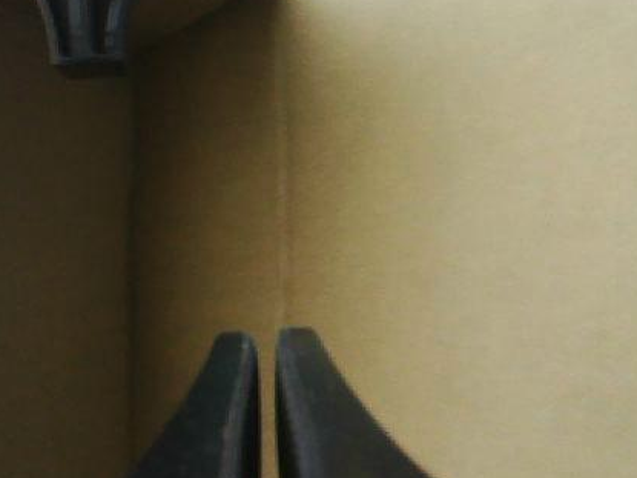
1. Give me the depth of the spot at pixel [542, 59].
~30.3 cm
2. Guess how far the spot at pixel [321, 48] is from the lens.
~36.5 cm
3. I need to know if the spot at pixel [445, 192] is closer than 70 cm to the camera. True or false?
True
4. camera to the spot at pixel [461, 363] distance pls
~32.1 cm
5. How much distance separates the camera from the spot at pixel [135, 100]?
~44.8 cm
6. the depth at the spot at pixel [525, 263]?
~30.7 cm
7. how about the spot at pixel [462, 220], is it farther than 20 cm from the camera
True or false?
True
